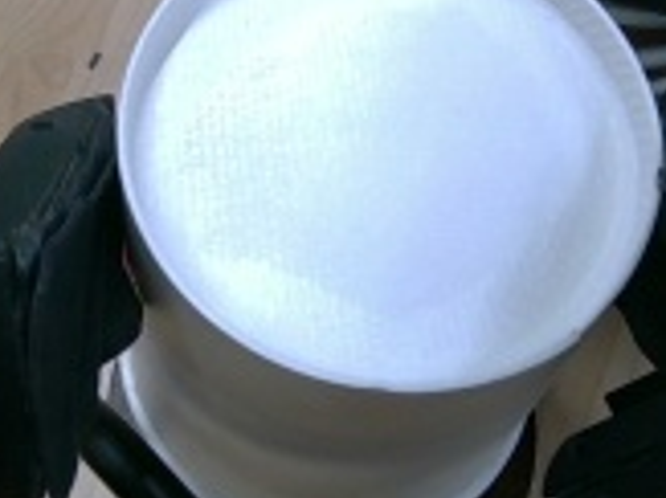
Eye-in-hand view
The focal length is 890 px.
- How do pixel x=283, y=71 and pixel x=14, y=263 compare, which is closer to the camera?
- Pixel x=14, y=263 is closest.
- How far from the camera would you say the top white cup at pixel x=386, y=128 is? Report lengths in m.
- Looks like 0.093 meters.
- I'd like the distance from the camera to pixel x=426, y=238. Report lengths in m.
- Its depth is about 0.089 meters.
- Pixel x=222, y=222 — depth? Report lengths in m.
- Its depth is about 0.088 meters.
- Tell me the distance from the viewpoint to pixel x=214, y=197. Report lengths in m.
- Around 0.089 meters.
